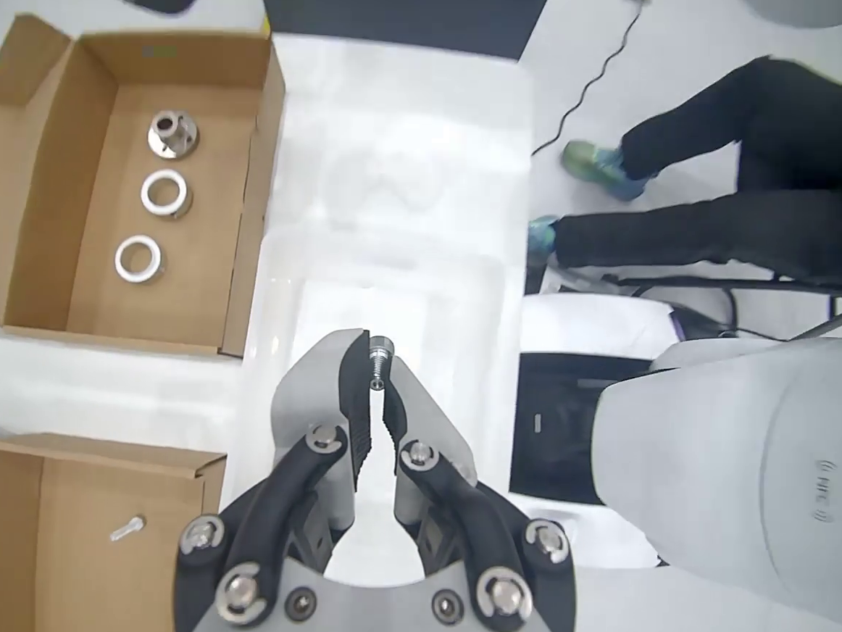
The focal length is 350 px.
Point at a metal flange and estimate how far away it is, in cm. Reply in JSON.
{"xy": [172, 135], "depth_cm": 35.6}
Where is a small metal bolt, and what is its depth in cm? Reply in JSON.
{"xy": [380, 360], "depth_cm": 13.4}
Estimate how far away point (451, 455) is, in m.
0.092
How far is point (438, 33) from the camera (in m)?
0.929
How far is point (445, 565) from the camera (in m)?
0.078
